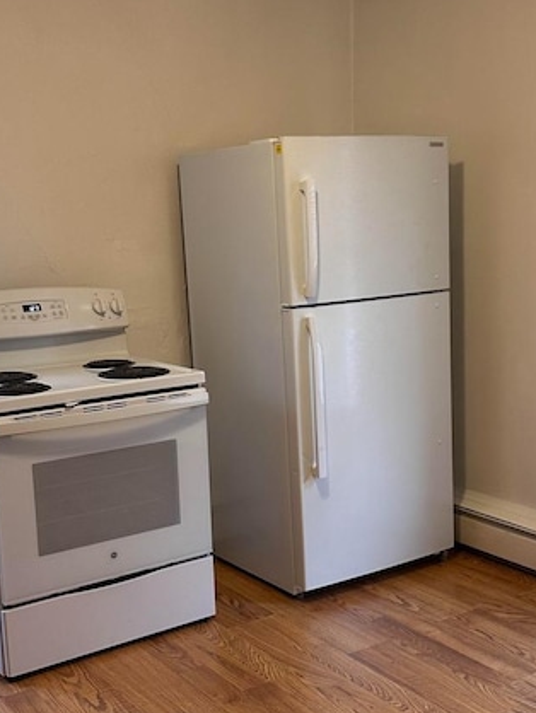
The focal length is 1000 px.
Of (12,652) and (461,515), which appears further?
(461,515)

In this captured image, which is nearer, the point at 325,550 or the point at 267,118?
the point at 325,550

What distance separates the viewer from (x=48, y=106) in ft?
11.4

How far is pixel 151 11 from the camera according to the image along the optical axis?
3630mm

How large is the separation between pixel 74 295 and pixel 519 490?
1.71 metres

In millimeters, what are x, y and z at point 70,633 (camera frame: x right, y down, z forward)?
(-586, 826, 2958)

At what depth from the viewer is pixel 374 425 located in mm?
3397

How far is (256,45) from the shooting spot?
3880 mm

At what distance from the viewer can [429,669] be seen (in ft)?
9.27

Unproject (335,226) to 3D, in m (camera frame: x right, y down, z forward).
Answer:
(0.22, -0.42, 3.23)

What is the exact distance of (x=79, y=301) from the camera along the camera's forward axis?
342 centimetres

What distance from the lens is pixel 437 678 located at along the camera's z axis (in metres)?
2.77

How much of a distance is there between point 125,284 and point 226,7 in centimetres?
110

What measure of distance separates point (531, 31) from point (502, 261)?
761mm

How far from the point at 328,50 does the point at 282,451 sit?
5.65 feet

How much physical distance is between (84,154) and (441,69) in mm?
1323

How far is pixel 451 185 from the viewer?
12.2ft

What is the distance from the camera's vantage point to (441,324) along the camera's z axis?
3.53m

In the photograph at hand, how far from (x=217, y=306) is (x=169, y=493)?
78 centimetres

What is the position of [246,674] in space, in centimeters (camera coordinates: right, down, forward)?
(-6, 92, 284)
